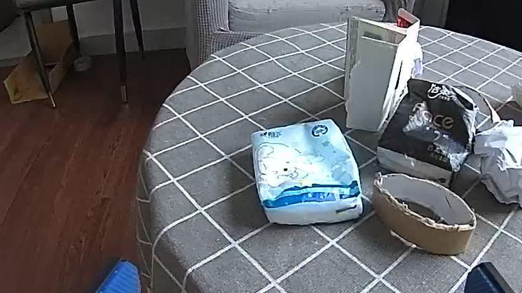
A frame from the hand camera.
Input: If you read the photo like a line of English text, does the black bag at (428, 132) come before or after the middle?
Output: After
Input: To get the black bag at (428, 132) out of the picture by the shortest sideways route, do I slide it right or left?
Output: Right
Input: If this image were mirrored left-to-right, would the blue tissue pack at (307, 170) then be to the left or right of the crumpled paper ball at (515, 152)?
Output: Right
Input: Pulling a blind down over this picture from the top, which disappears first: the blue tissue pack at (307, 170) or the grey armchair at (302, 5)?
Output: The grey armchair
Input: If you rotated the image a full 360 degrees, which side of the grey armchair at (302, 5) would the crumpled paper ball at (515, 152) be on, left or right?
Output: Right
